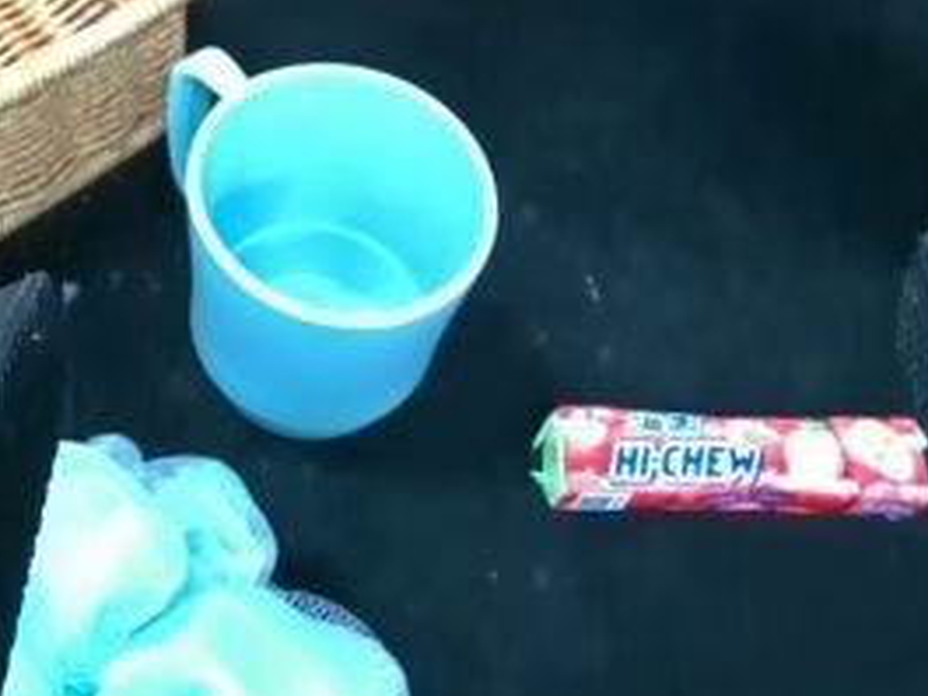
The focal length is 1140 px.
Q: Toward which side of the image, left or right, must the red Hi-Chew candy stick at (628, 459) move to be horizontally centred?
A: left
Q: From the camera's view, to reach the red Hi-Chew candy stick at (628, 459), which way must the mug at (330, 169) travel horizontally?
A: right
Q: From the mug at (330, 169), which vertical direction in the image leads to the red Hi-Chew candy stick at (628, 459)? Say up or down.
A: down
Q: Based on the image, is the red Hi-Chew candy stick at (628, 459) more than 4.6 centimeters across? Return a boolean.
A: false
